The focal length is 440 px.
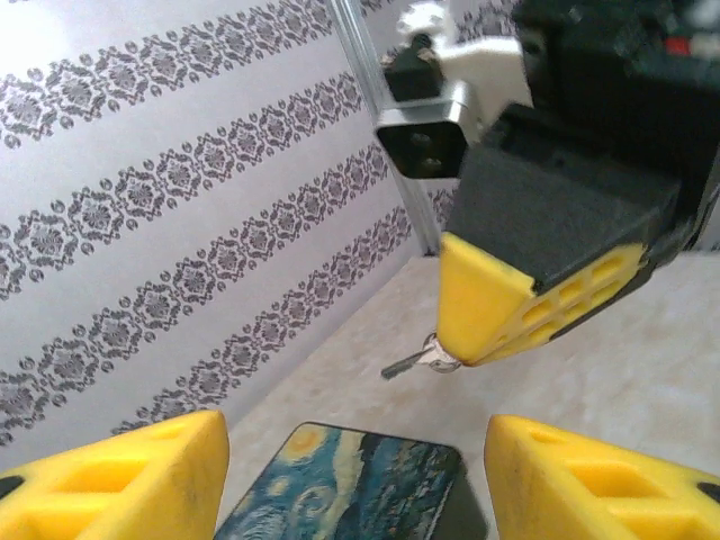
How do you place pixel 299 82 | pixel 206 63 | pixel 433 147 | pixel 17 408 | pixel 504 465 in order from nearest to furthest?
pixel 504 465, pixel 433 147, pixel 17 408, pixel 206 63, pixel 299 82

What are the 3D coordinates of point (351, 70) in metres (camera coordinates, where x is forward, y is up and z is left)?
(0.802, 0.370, 0.002)

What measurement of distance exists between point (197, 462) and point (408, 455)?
30.2 centimetres

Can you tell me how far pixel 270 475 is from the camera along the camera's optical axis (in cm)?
39.3

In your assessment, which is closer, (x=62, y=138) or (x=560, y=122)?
(x=560, y=122)

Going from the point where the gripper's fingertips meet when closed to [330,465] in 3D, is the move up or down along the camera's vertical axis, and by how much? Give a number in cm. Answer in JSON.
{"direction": "down", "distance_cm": 12.9}

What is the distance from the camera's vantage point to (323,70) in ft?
2.49

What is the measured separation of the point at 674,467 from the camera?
2.73 inches

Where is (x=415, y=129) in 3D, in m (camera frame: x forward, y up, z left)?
(0.191, 0.062, -0.027)

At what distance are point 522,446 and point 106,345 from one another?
0.58 meters

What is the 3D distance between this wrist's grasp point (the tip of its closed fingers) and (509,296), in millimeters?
60

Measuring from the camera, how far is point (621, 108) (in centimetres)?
11.8

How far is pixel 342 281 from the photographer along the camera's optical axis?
2.607ft

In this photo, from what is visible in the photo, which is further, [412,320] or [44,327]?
[412,320]

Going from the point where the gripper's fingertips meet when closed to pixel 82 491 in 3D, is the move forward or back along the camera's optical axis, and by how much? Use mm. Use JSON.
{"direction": "back", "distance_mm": 25}

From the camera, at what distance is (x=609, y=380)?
44.2cm

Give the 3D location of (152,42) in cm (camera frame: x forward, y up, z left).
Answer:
(57.4, 30.4, 26.2)

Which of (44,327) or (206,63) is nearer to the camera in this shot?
(44,327)

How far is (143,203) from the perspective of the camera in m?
0.57

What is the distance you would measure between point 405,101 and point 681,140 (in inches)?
4.22

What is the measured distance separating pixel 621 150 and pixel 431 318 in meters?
0.56

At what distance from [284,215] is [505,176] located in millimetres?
601

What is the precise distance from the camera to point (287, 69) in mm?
712

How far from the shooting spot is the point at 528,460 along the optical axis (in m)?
0.07

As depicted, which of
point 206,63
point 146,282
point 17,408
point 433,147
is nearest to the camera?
point 433,147

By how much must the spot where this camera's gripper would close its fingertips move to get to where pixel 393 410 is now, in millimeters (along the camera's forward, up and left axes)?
(440, -130, -48)

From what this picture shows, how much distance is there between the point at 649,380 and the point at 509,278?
1.308 feet
